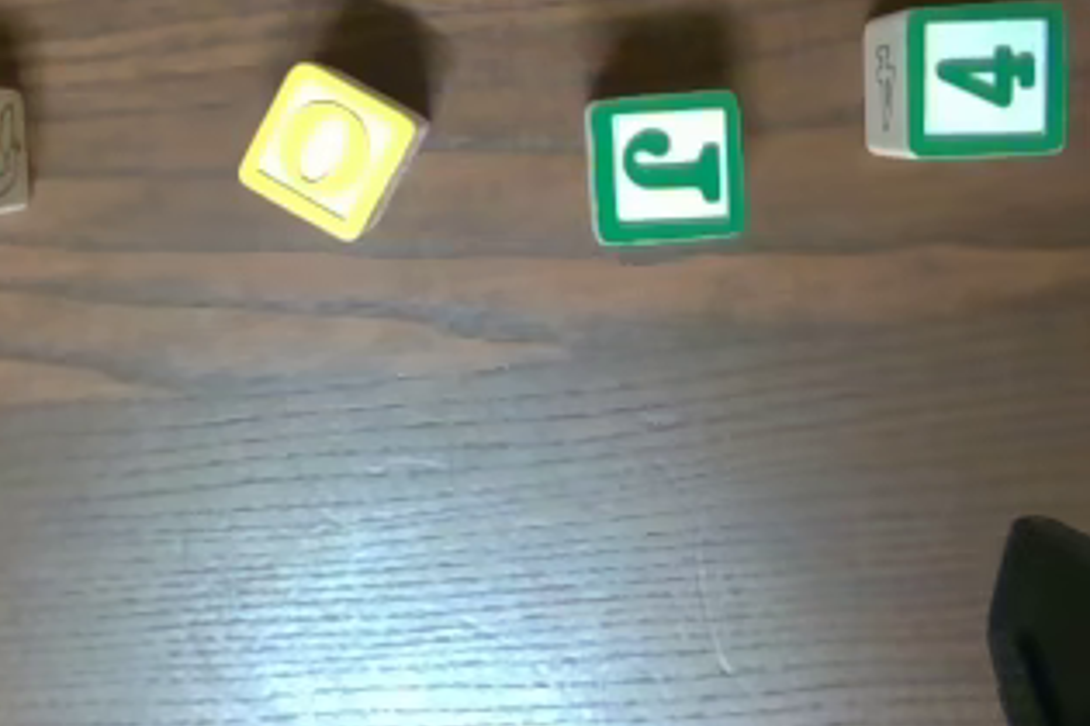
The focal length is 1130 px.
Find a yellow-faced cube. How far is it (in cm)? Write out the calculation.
Position in the image: (340, 136)
Endpoints: (269, 118), (394, 185)
Size in the image = √((394 - 269)² + (185 - 118)²) = 142 px
Real size ≈ 3.0 cm
Distance from the camera = focal length × real size / size in the image = 1130 × 3.0 / 142 = 23.9 cm
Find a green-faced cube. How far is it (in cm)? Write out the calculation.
Position in the image: (963, 60)
Endpoints: (967, 8), (967, 157)
Size in the image = 157 - 8 = 149 px
Real size ≈ 2.9 cm
Distance from the camera = focal length × real size / size in the image = 1130 × 2.9 / 149 = 22.0 cm
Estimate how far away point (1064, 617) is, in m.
0.085
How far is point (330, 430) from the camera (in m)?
0.278
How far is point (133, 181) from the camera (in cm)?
27.8
